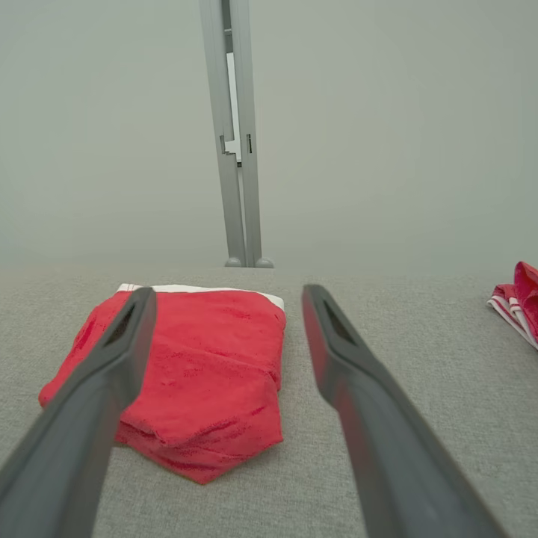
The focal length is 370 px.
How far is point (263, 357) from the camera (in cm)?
26.9
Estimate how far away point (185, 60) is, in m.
0.69
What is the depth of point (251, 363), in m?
0.26
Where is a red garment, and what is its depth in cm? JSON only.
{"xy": [201, 419], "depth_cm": 22.2}
